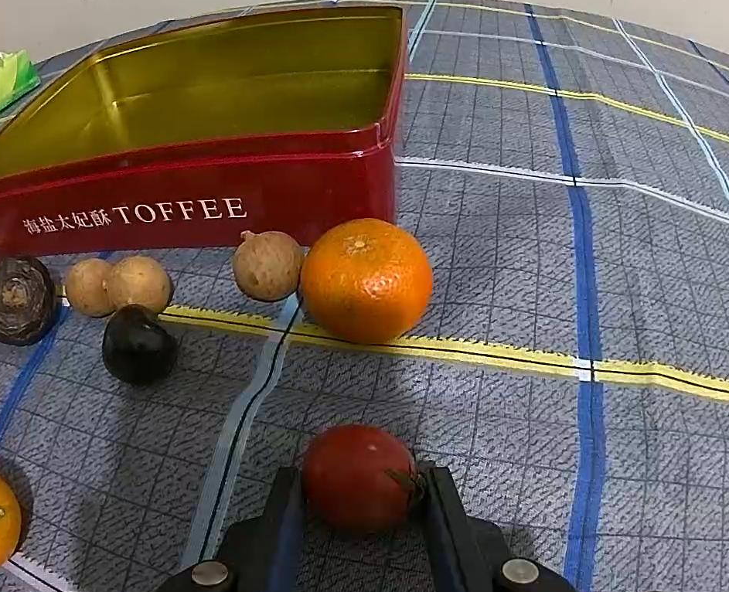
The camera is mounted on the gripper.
Q: How far from the camera would you say the blue plaid cloth @ (672, 267) is?
A: 17.2 centimetres
Q: Is it the case that the surface at (366, 226) lies farther from the camera than the red tomato @ (360, 476)? Reply YES or NO.
A: YES
Q: Between the red tomato @ (360, 476) and the blue plaid cloth @ (672, 267), what's the distance?
A: 15.9 centimetres
